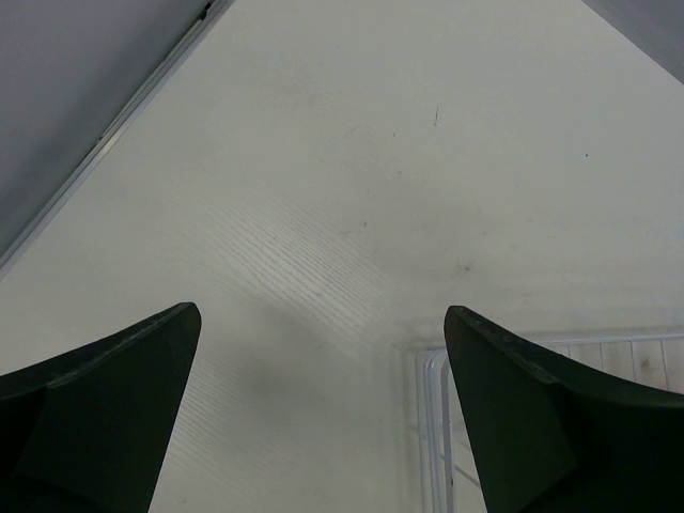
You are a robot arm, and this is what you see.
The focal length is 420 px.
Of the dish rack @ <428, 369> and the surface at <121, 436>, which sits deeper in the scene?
The dish rack @ <428, 369>.
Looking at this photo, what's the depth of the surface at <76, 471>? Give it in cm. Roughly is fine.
Approximately 8 centimeters.
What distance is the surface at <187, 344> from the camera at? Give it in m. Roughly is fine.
Approximately 0.14 meters.
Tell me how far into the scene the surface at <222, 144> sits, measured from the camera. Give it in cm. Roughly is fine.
Approximately 33 centimeters.
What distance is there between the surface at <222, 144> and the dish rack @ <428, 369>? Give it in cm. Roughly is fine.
Approximately 24 centimeters.
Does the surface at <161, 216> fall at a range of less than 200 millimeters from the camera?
No.
